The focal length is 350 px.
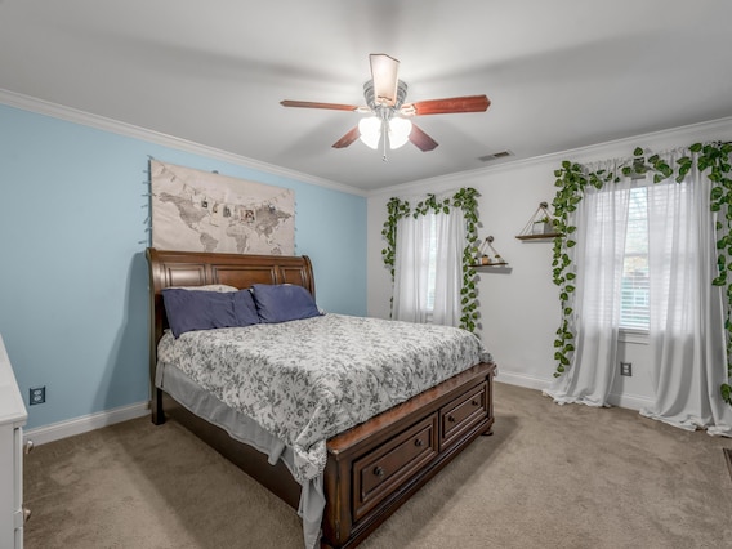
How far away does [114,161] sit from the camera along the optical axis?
3.07 m

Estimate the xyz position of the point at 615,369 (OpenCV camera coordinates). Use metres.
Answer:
(2.36, 0.90, 3.23)

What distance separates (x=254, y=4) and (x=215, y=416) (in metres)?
2.31

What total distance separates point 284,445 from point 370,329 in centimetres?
130

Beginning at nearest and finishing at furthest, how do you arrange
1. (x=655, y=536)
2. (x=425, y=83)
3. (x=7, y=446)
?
(x=7, y=446) < (x=655, y=536) < (x=425, y=83)

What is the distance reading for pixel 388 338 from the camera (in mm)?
2526

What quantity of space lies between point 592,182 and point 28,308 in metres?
4.84

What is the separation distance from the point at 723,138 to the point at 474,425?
121 inches

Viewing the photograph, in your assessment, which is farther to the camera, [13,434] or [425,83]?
[425,83]

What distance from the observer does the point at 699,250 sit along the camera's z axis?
2.77 metres

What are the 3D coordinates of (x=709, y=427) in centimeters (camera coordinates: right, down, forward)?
(276, 122, 270)

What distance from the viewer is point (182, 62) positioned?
2.16m

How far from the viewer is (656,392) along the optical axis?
2962 mm

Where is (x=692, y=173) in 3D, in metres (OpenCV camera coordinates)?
(2.76, -0.85, 2.85)

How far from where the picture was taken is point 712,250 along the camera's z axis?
2.74 m

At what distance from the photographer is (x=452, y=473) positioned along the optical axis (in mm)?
2234

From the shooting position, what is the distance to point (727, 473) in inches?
84.0

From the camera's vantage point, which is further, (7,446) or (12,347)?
(12,347)

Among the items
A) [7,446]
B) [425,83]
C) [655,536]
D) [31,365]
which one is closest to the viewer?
[7,446]

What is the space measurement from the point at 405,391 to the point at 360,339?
56cm

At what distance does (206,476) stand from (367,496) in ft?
3.81

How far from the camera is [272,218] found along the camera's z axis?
4.15m

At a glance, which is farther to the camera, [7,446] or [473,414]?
[473,414]
